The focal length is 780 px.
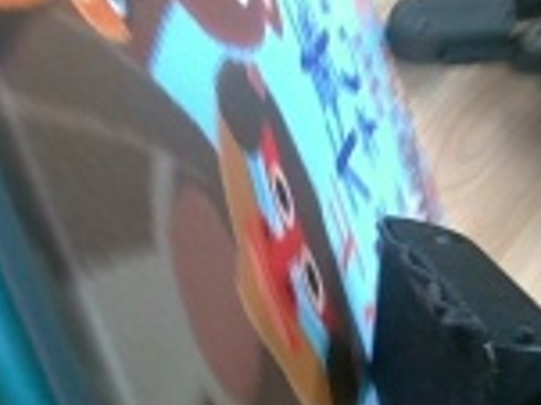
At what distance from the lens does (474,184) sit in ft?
1.07

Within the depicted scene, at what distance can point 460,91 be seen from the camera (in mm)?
326

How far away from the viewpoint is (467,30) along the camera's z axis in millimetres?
279

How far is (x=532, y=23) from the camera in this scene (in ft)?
0.92

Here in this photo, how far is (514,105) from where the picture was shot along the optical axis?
35.0cm

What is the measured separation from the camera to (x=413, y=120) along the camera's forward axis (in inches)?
11.75

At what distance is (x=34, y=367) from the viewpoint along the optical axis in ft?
0.21

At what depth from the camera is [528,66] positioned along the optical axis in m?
0.28
